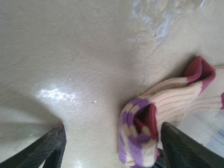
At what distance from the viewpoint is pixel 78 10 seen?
66 mm

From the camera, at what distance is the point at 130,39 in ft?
0.296

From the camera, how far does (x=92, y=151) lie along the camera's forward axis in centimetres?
13.3

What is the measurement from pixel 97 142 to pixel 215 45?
0.554 ft

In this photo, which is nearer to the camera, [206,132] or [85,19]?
[85,19]

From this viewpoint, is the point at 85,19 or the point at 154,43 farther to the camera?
the point at 154,43

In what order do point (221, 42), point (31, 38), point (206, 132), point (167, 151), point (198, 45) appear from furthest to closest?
1. point (206, 132)
2. point (221, 42)
3. point (198, 45)
4. point (167, 151)
5. point (31, 38)

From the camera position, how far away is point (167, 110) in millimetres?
142

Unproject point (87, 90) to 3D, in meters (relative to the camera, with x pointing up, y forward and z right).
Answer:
(-0.005, 0.093, -0.016)

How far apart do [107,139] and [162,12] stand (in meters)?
0.120

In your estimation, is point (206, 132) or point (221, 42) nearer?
point (221, 42)

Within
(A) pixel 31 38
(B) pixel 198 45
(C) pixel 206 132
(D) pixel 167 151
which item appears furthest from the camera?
(C) pixel 206 132

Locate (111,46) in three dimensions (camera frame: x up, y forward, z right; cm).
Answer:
(2.3, 8.5, 0.1)

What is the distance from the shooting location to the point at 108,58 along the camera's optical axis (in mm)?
89

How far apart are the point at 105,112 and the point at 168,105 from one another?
6.8 cm

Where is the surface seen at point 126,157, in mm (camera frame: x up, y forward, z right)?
(-76, 139, 16)

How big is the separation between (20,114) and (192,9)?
0.142 m

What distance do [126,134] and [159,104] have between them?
0.153ft

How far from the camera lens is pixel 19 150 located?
88mm

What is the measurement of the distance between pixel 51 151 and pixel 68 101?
0.099 ft

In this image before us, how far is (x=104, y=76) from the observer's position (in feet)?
0.309

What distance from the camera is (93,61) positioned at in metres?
0.084

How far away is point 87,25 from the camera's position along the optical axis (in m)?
0.071
